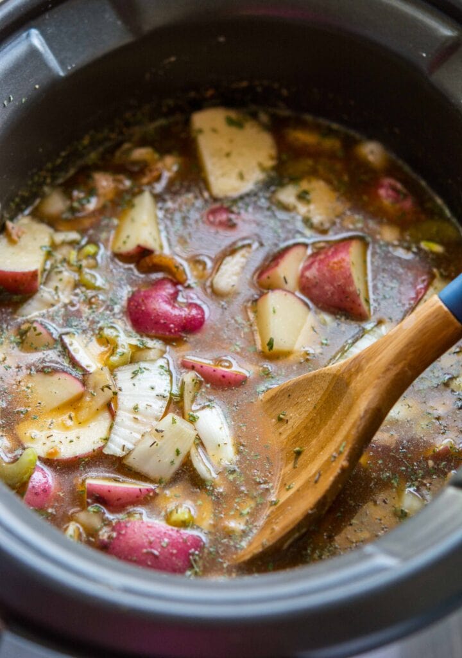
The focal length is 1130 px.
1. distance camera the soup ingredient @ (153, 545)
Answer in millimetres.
427 millimetres
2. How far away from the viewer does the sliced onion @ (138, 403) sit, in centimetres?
46.9 centimetres
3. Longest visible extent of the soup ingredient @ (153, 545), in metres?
0.038 metres
